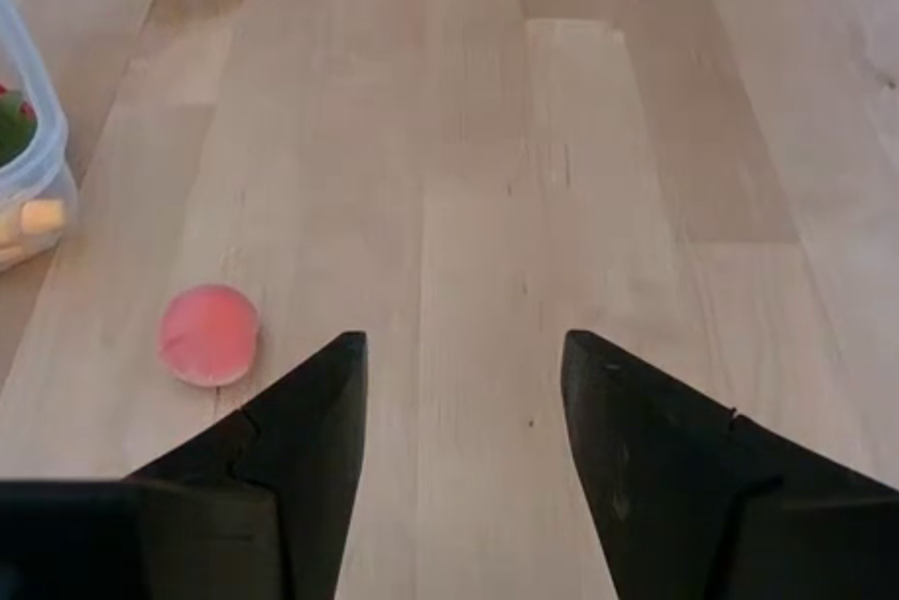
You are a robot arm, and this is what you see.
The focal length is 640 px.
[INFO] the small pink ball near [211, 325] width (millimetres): 30
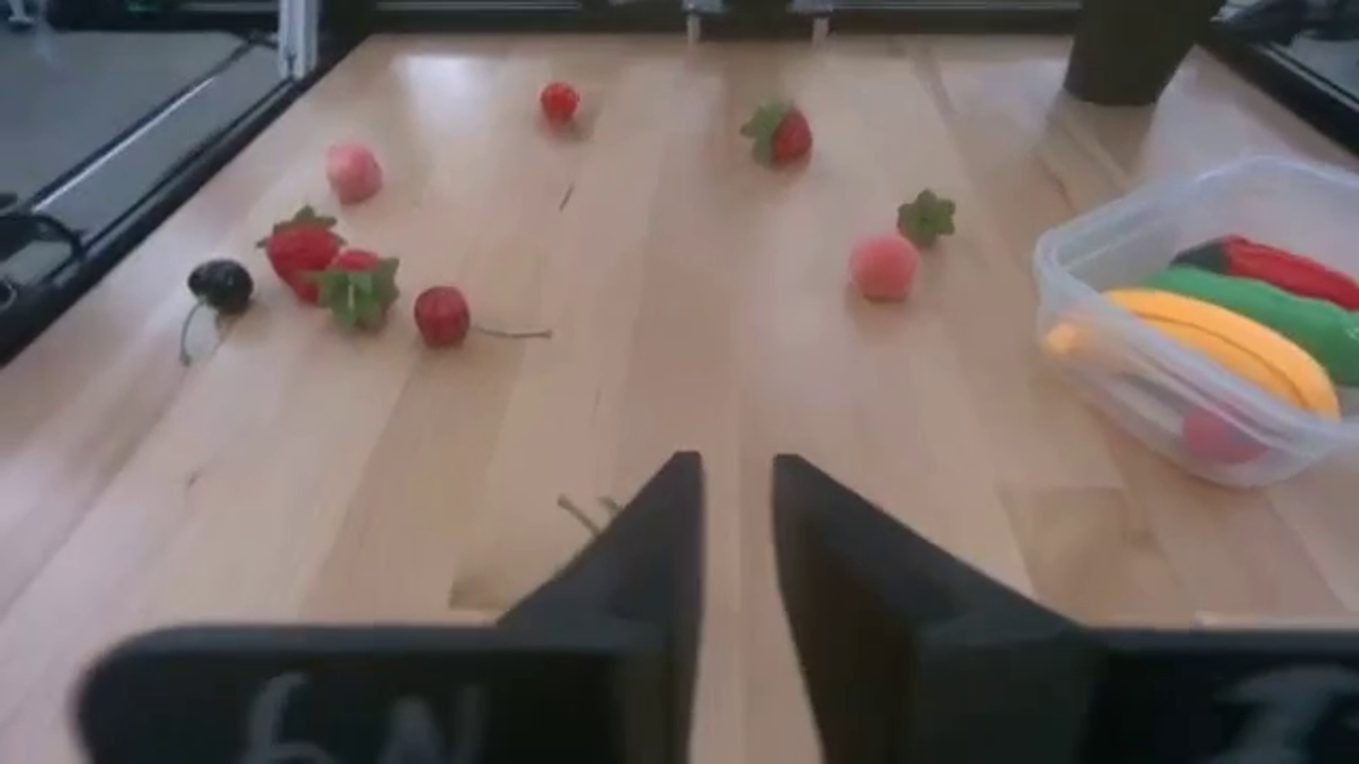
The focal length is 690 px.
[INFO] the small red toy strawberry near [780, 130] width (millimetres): 37
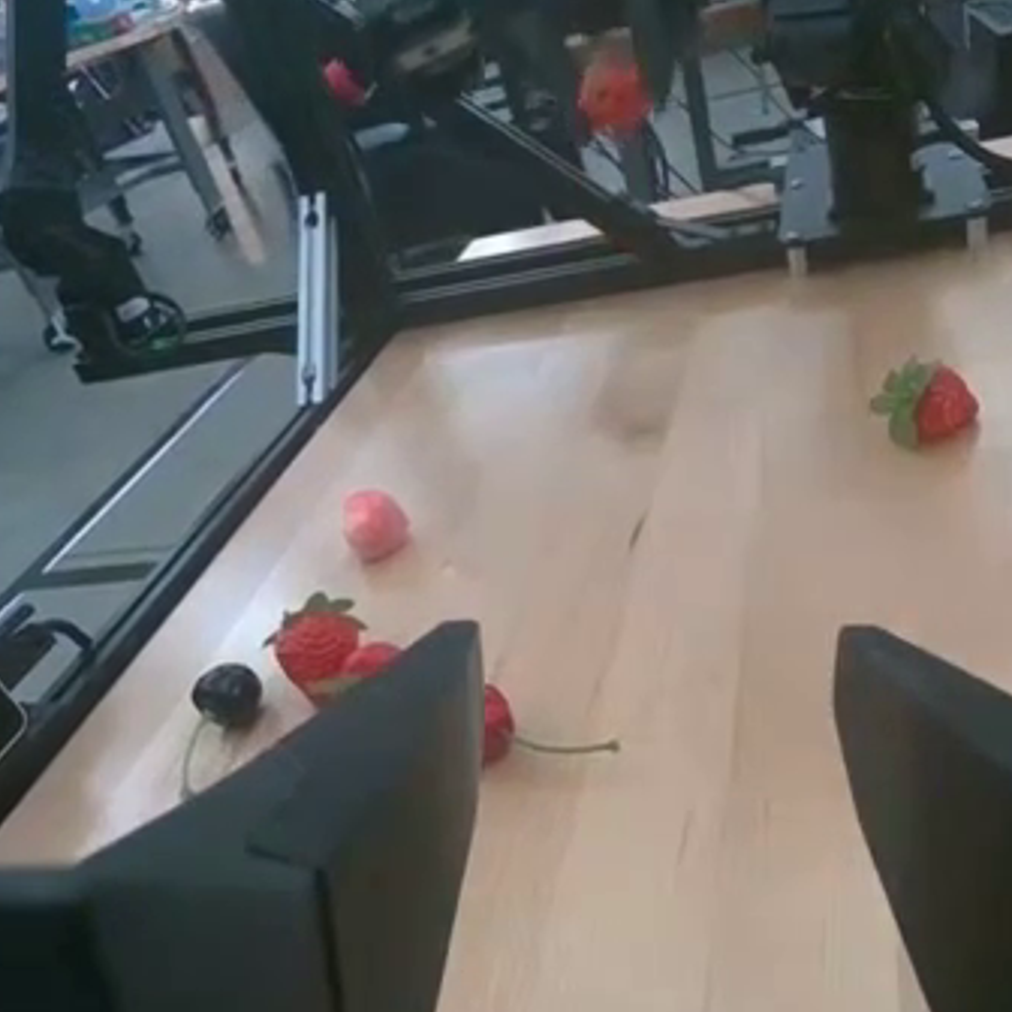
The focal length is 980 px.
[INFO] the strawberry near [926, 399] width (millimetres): 37
